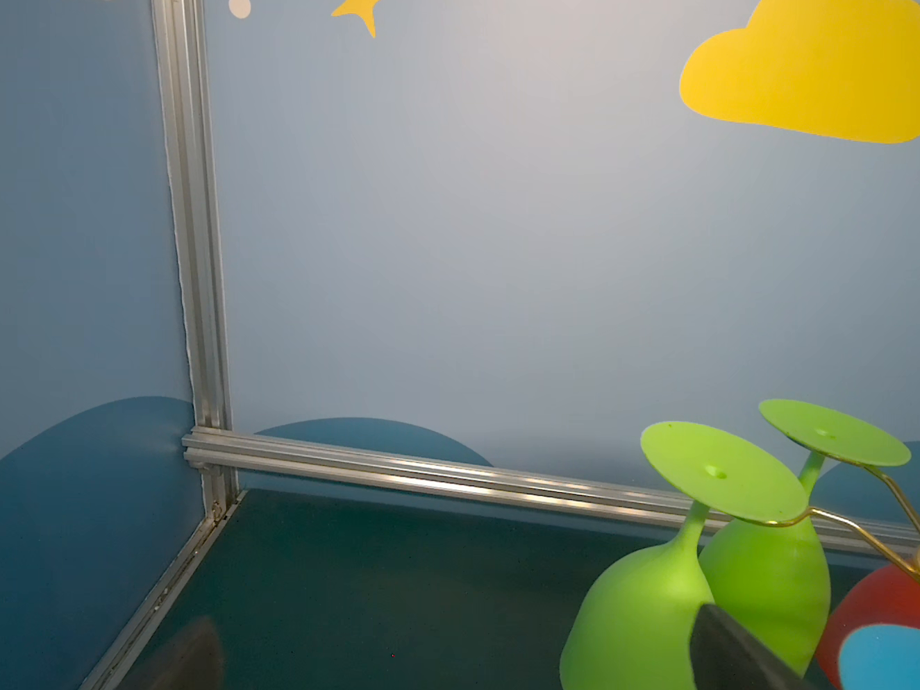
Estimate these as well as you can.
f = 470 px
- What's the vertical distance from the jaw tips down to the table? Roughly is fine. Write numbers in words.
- thirty-three centimetres
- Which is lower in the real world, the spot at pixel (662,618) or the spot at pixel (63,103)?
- the spot at pixel (662,618)
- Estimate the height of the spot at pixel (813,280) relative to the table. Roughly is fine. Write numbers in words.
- thirty-two centimetres
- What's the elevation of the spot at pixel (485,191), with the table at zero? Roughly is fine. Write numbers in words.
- thirty-six centimetres
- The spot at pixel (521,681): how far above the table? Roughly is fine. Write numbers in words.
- zero centimetres
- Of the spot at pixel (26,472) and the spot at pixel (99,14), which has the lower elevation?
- the spot at pixel (26,472)
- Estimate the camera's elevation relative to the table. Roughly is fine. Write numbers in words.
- forty-two centimetres
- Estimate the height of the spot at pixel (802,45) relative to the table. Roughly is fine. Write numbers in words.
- fifty-two centimetres
